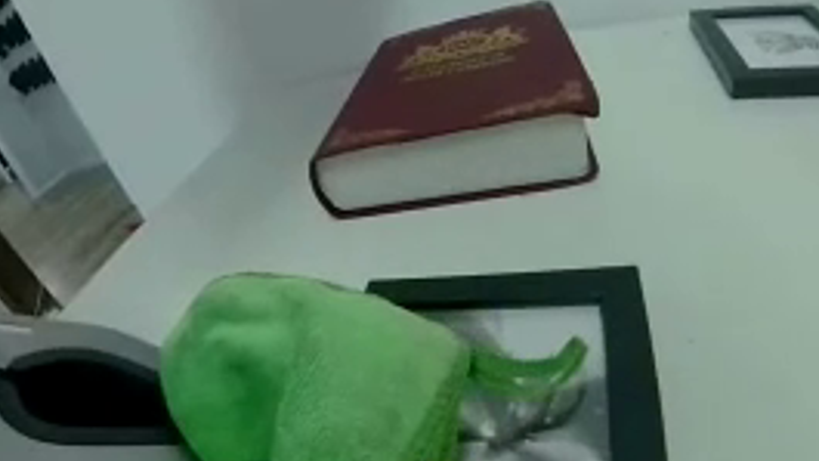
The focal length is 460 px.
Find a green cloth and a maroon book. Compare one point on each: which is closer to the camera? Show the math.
Green cloth: at (322, 382), depth ~ 10.1 cm
Maroon book: at (471, 106), depth ~ 24.0 cm
Comparison: 10.1 < 24.0
Closer: green cloth
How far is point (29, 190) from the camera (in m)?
4.092
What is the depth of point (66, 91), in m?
0.716
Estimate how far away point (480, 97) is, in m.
0.246
